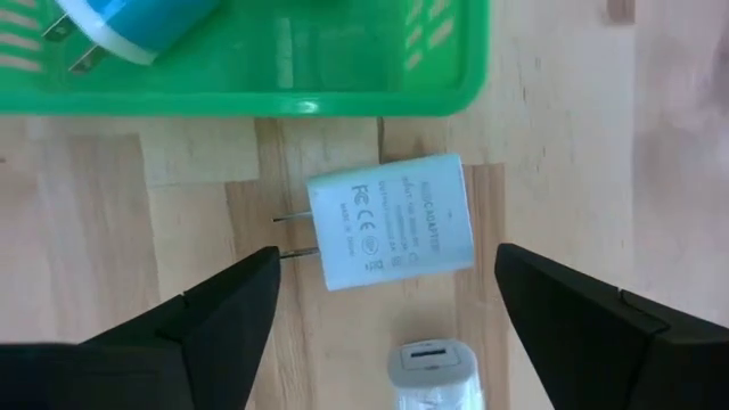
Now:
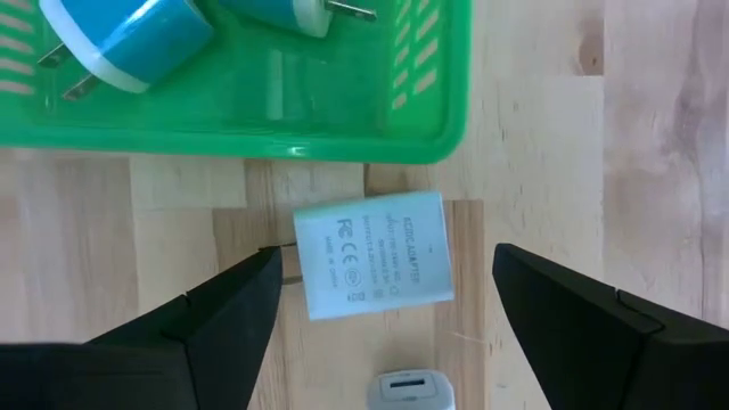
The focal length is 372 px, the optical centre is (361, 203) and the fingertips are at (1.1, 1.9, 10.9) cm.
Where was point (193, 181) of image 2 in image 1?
[205, 156]
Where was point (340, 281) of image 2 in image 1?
[357, 250]
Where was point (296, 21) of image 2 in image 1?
out of view
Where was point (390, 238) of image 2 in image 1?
[408, 203]
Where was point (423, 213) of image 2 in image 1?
[441, 178]
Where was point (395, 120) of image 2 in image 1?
[410, 80]
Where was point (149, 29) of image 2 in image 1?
out of view
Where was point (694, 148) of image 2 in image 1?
out of view
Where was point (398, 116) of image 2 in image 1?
[412, 76]
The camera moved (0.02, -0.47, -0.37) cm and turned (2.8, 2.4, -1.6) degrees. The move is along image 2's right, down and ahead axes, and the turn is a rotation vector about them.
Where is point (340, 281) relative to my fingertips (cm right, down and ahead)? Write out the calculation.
Same point in image 1: (357, 250)
Lens distortion: small
With the camera's turn undone = (357, 250) rotated by (-2.8, -2.4, 1.6) degrees = (340, 268)
Disparity in y = 268 - 281 = -13 px
Pixels from centre = 268 - 203 = 65 px
Depth = (focal length × move down - pixels from centre × move ahead) / disparity = (372 × (-0.47) - 65 × (-0.37)) / (-13) = (-174.84 - (-24.05)) / (-13) = -150.79 / (-13) = 11.6 cm
Right of the camera = (x - centre x) × depth / focal length = (340 - 361) × 11.6 / 372 = -0.7 cm
Down from the camera = (y - centre y) × depth / focal length = (281 - 203) × 11.6 / 372 = 2.4 cm
From the fingertips = (right, down, depth) - fingertips = (-0.7, 2.4, 11.6) - (1.1, 1.9, 10.9) = (-1.8, 0.5, 0.7) cm
Between the fingers? yes
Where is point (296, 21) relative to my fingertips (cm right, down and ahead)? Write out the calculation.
Same point in image 1: out of view, so can't triangulate
Estimated depth ≈ 11.3 cm
Right of the camera = (x - centre x) × depth / focal length = (296 - 361) × 11.3 / 372 = -2.0 cm
Down from the camera = (y - centre y) × depth / focal length = (21 - 203) × 11.3 / 372 = -5.5 cm
From the fingertips = (right, down, depth) - fingertips = (-2.0, -5.5, 11.3) - (1.1, 1.9, 10.9) = (-3.1, -7.4, 0.4) cm
Between the fingers? no
